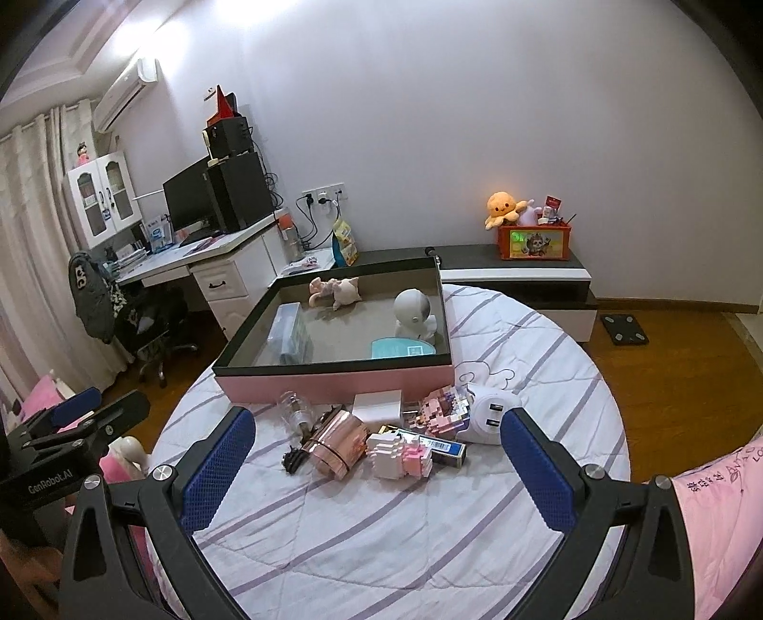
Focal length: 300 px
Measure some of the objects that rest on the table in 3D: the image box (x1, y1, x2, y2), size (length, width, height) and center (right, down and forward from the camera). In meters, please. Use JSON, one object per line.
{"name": "pink building block toy", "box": [366, 433, 432, 479], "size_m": [0.053, 0.029, 0.034], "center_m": [0.015, 0.122, 0.220]}
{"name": "rose gold cylinder", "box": [303, 410, 370, 479], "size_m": [0.053, 0.033, 0.035], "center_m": [-0.035, 0.123, 0.235]}

